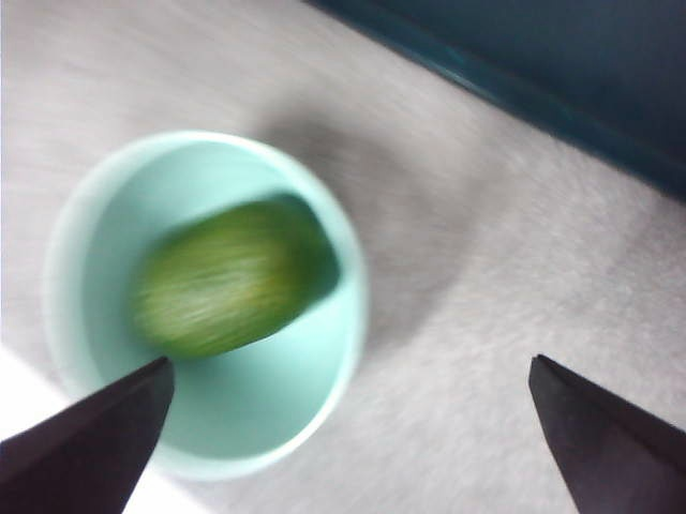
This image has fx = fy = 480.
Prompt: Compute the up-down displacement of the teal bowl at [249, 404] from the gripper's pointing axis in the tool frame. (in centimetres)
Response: down: 5.8

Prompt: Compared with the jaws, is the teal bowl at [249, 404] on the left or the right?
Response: left

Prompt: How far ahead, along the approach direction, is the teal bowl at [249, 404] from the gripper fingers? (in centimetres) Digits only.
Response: 6.1

